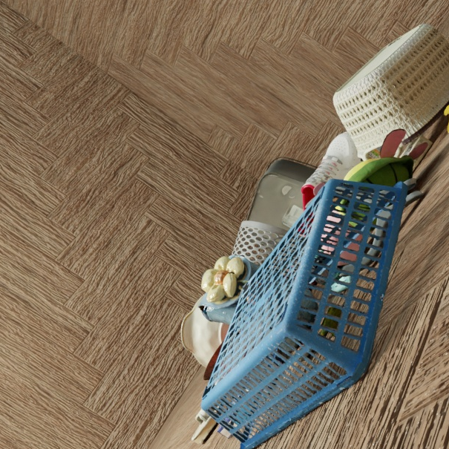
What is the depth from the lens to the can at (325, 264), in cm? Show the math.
Edges: (313, 277), (347, 277)
Real size parallel to the image plane ~ 5.9 cm
Size in pixels = 347 - 313 = 34 px
Focal length ~ 680 px
Distance from the camera = focal length * real size / size in pixels = 680 * 5.9 / 34 = 118.0 cm
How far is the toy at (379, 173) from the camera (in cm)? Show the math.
Edges: (424, 138), (362, 263)
Real size parallel to the image plane ~ 21.5 cm
Size in pixels = sqrt((424 - 362)**2 + (263 - 138)**2) = 140 px
Distance from the camera = focal length * real size / size in pixels = 680 * 21.5 / 140 = 104.4 cm
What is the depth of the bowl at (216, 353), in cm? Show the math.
Edges: (226, 324), (205, 380)
Real size parallel to the image plane ~ 10.6 cm
Size in pixels = sqrt((226 - 205)**2 + (380 - 324)**2) = 60 px
Distance from the camera = focal length * real size / size in pixels = 680 * 10.6 / 60 = 120.1 cm
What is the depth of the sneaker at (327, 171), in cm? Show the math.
Edges: (301, 197), (355, 145)
Real size parallel to the image plane ~ 14.0 cm
Size in pixels = sqrt((355 - 301)**2 + (197 - 145)**2) = 75 px
Distance from the camera = focal length * real size / size in pixels = 680 * 14.0 / 75 = 126.9 cm
